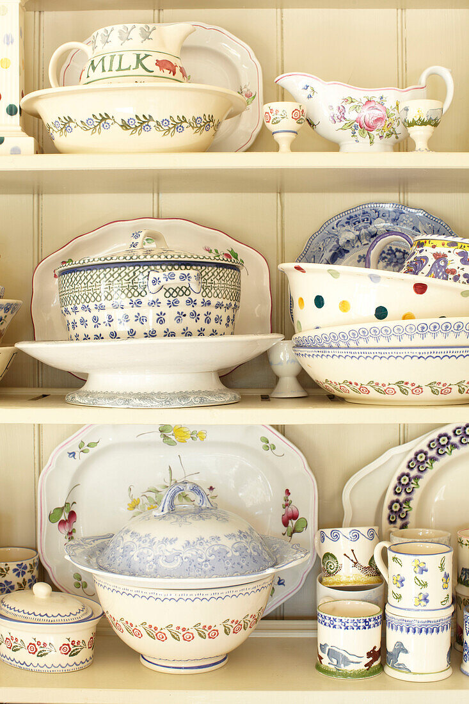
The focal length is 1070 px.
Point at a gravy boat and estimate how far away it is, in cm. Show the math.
Position in the image: (358, 108)
Edges: (275, 82), (446, 110)
Apparent span = √((446 - 275)² + (110 - 82)²) = 173 px
Actual span ≈ 21.9 cm
Distance from the camera = focal length · actual span / apparent span = 1070 · 21.9 / 173 = 135.5 cm
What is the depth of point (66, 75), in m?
1.513
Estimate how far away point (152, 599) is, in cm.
129.8
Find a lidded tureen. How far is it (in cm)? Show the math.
Position in the image: (183, 581)
Edges: (95, 585), (308, 555)
Apparent span = √((308 - 95)² + (585 - 555)²) = 215 px
Actual span ≈ 26.4 cm
Distance from the camera = focal length · actual span / apparent span = 1070 · 26.4 / 215 = 131.4 cm
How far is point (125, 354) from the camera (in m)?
1.275
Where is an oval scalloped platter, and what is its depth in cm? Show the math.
Position in the image: (162, 463)
Edges: (39, 492), (314, 486)
Apparent span = √((314 - 39)² + (492 - 486)²) = 275 px
Actual span ≈ 38.9 cm
Distance from the camera = focal length · actual span / apparent span = 1070 · 38.9 / 275 = 151.4 cm
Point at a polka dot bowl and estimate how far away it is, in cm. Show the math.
Position in the image: (366, 296)
Edges: (291, 292), (468, 301)
Apparent span = √((468 - 291)² + (301 - 292)²) = 177 px
Actual span ≈ 21.1 cm
Distance from the camera = focal length · actual span / apparent span = 1070 · 21.1 / 177 = 127.6 cm
